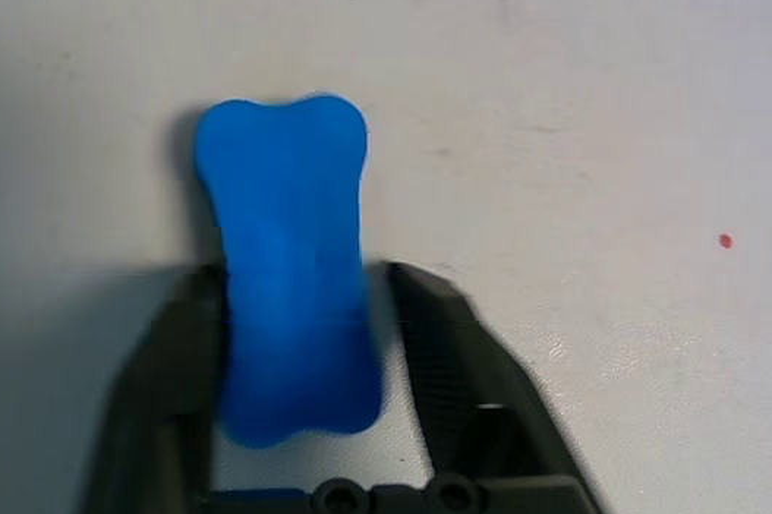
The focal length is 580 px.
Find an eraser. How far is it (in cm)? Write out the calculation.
Position in the image: (286, 278)
Edge pixels: (278, 105), (297, 432)
Size in the image = sqrt((297 - 278)^2 + (432 - 105)^2) = 328 px
True size ≈ 7.3 cm
Distance = focal length * true size / size in the image = 580 * 7.3 / 328 = 12.9 cm
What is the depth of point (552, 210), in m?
0.158
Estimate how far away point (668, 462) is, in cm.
15.8
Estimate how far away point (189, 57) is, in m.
0.148
